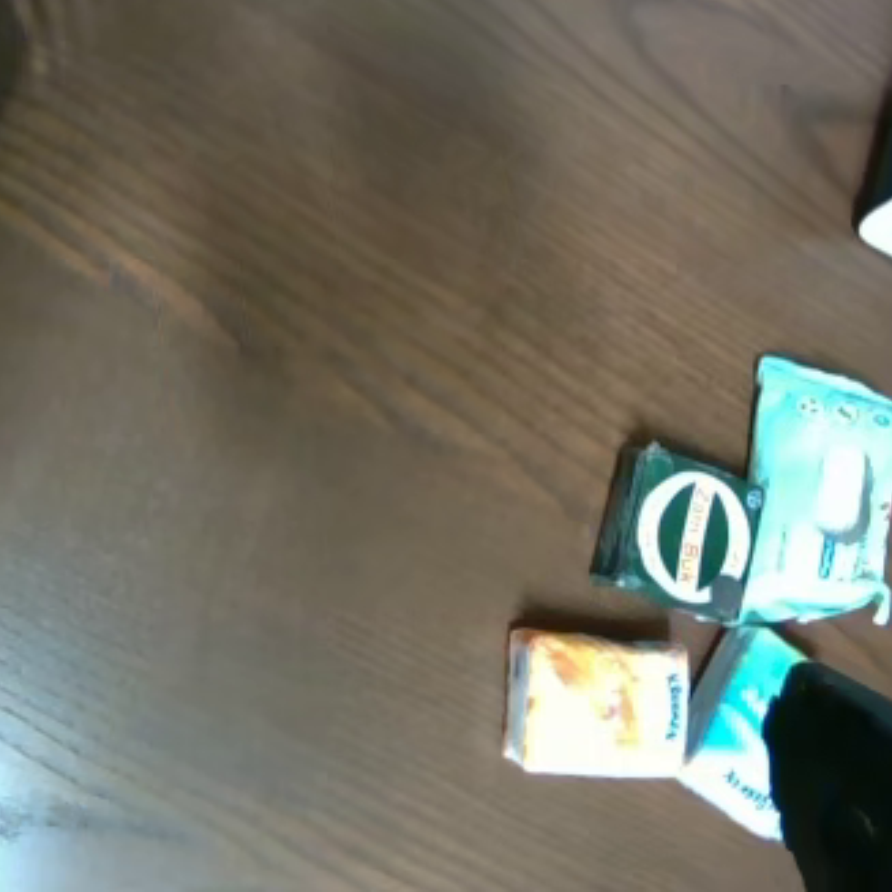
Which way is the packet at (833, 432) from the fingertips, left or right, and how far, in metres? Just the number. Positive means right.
0.231
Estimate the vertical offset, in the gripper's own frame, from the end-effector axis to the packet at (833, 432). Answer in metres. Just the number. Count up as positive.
-0.120
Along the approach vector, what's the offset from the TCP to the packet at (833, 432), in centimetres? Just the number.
29.1
